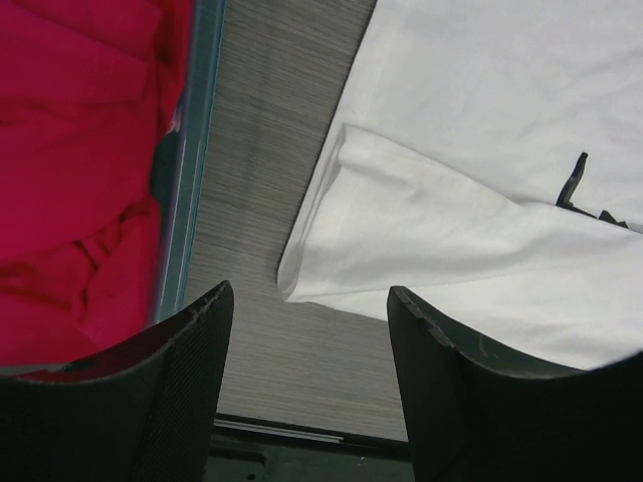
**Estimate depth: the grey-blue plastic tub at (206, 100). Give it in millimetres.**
The grey-blue plastic tub at (206, 100) sits about 179 mm away.

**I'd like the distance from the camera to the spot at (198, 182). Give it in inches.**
The spot at (198, 182) sits about 7.5 in away.

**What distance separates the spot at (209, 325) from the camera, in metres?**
The camera is 0.113 m from the spot at (209, 325).

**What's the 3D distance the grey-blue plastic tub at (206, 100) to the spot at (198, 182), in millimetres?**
They're about 38 mm apart.

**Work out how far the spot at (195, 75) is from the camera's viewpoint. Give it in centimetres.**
Looks like 17.6 cm.

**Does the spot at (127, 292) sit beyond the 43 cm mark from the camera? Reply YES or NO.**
NO

